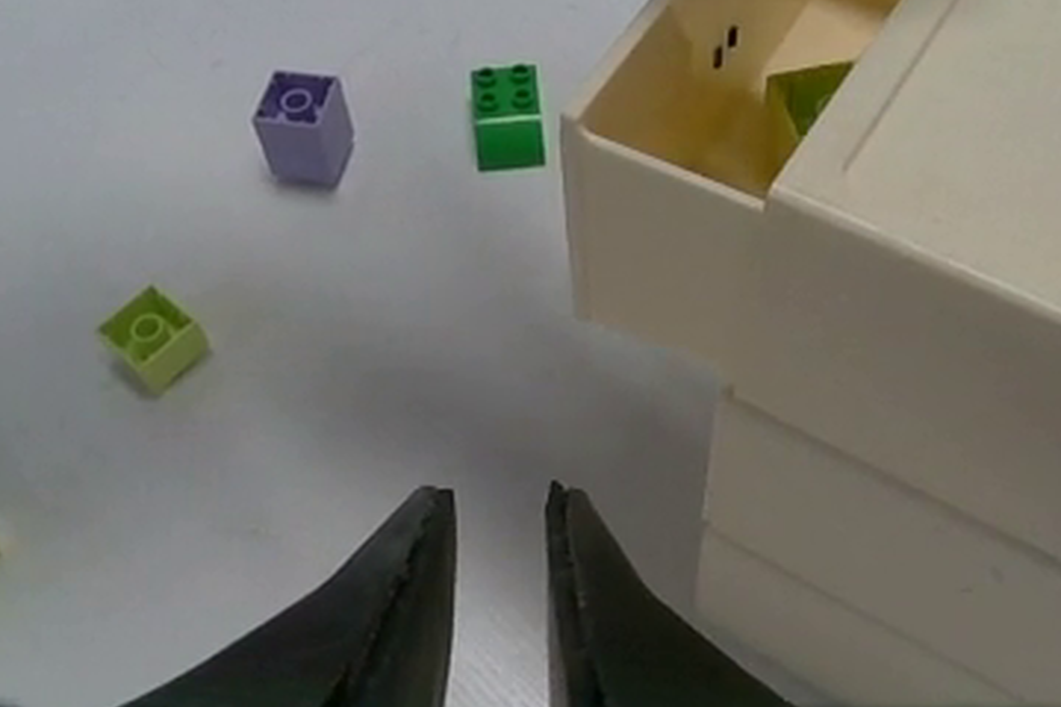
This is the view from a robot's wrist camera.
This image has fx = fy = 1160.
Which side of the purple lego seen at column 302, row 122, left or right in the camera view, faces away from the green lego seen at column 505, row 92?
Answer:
left
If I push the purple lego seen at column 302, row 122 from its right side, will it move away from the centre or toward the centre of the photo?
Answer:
away from the centre
